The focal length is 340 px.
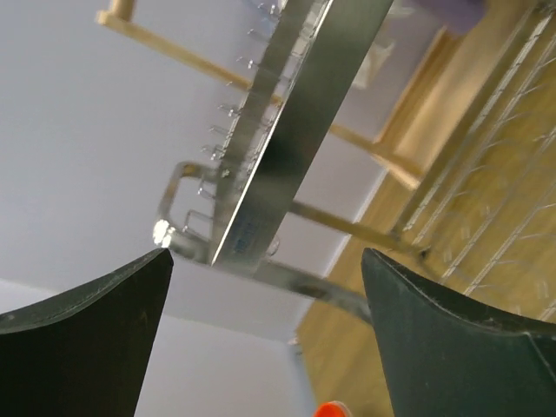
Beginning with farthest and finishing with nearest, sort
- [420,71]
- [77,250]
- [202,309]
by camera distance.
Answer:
[202,309] → [77,250] → [420,71]

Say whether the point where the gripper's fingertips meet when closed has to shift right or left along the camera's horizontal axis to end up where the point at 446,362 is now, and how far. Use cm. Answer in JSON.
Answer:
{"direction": "right", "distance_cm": 4.4}

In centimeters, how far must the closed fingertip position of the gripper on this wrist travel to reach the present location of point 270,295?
73.1

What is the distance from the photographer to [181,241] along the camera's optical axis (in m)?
0.242

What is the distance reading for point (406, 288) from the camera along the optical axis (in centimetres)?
9.9

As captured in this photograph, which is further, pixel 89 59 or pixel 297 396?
pixel 297 396

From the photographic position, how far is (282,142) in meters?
0.200

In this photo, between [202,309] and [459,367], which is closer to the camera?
[459,367]

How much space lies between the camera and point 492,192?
0.486 m

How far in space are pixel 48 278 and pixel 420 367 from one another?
868 mm

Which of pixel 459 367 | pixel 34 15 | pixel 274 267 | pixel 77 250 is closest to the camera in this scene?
pixel 459 367

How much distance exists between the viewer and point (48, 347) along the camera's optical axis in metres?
0.071

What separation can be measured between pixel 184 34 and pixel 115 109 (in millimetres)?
190

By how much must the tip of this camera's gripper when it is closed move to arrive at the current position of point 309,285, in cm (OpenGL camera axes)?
(3.1, -4.3, -13.8)

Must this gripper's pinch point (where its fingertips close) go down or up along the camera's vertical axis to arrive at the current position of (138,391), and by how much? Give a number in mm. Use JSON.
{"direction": "down", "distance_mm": 43}

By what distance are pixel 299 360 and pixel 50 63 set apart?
2.648ft

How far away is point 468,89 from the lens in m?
0.594

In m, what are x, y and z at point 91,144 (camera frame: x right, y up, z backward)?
(-0.365, 0.132, -0.653)

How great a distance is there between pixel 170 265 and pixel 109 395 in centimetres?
6.2

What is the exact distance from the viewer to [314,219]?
0.464 m

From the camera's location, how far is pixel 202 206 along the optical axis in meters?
0.743

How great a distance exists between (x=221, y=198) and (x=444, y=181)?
360mm

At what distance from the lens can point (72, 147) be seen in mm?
648

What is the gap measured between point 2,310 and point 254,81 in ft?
2.226

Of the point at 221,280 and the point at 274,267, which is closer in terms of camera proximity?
the point at 274,267

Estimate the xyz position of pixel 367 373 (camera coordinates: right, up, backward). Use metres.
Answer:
(0.152, -0.279, -0.587)

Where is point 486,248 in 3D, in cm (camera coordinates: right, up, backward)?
(28.3, -4.8, -46.2)
